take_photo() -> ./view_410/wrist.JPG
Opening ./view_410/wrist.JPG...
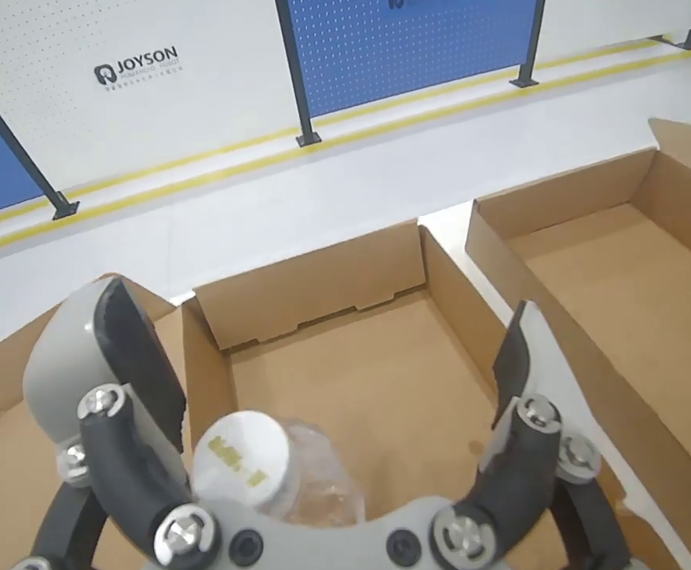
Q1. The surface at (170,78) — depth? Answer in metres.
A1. I'd say 1.85m.

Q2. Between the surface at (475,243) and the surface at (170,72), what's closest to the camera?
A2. Pretty sure it's the surface at (475,243).

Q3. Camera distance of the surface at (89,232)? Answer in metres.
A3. It's about 1.91m away.

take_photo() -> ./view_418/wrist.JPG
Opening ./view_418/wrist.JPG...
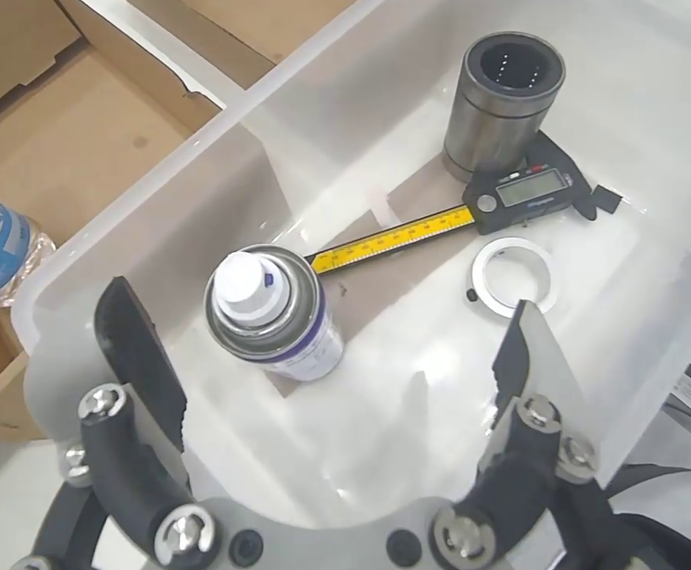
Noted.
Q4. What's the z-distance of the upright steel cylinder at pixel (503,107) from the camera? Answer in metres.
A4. About 0.18m.

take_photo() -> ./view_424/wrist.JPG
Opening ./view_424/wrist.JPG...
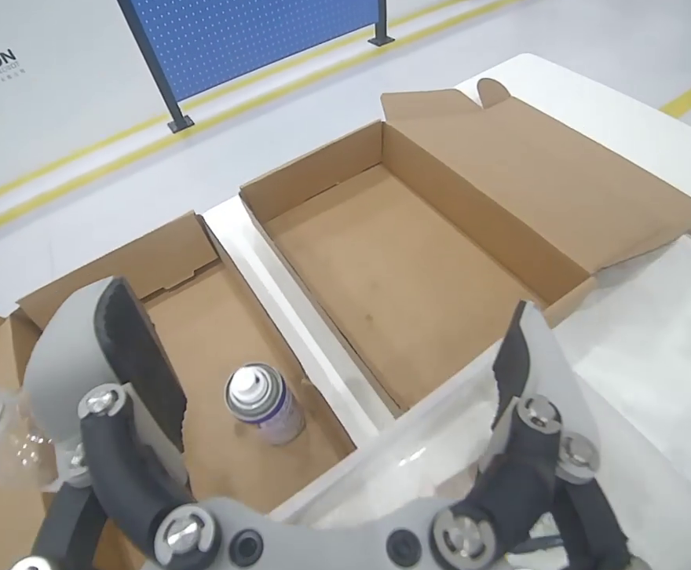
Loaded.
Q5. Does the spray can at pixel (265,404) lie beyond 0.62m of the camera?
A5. No

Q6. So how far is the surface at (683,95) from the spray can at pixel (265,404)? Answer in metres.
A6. It's about 2.62m.

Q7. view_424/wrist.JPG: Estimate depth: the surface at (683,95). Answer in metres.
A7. The surface at (683,95) sits about 1.87m away.

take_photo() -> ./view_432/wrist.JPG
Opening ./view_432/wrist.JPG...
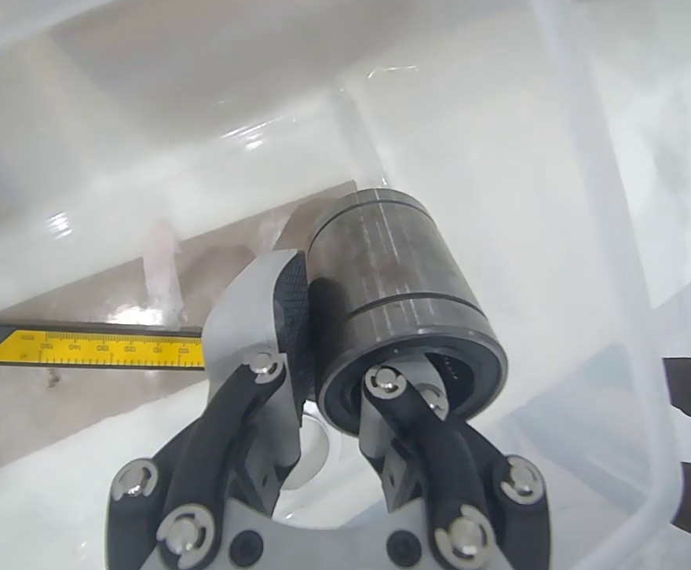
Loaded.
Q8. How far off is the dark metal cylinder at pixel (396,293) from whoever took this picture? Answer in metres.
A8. It's roughly 0.10m from the lens.

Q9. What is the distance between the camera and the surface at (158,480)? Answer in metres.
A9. 0.07m or so.

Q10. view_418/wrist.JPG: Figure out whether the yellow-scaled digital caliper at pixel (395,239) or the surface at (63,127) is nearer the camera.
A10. The closer one is the yellow-scaled digital caliper at pixel (395,239).

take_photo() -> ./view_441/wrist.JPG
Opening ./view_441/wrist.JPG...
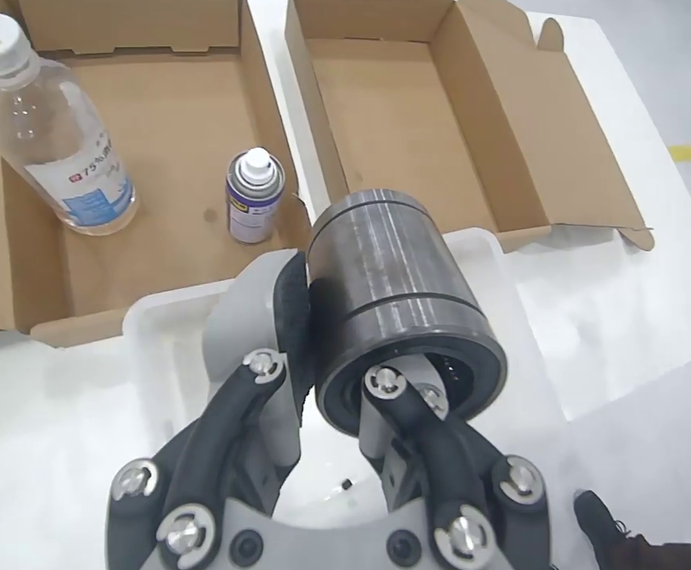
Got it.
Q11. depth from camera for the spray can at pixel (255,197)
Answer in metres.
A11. I'd say 0.28m.

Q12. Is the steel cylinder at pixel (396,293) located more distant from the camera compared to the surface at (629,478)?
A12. No

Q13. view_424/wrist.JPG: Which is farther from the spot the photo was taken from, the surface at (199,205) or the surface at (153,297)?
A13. That's the surface at (199,205).

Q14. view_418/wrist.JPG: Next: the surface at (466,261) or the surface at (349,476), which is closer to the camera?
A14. Pretty sure it's the surface at (349,476).

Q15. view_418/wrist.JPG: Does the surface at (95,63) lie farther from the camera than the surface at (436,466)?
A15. Yes

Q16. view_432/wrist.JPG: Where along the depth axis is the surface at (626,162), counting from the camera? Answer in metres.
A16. Maybe 0.23m.

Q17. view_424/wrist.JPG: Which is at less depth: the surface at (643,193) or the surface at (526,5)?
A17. The surface at (643,193) is nearer the lens.

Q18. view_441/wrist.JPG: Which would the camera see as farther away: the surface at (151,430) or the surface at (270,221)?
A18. The surface at (270,221) is farther.

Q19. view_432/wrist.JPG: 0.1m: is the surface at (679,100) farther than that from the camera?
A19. Yes

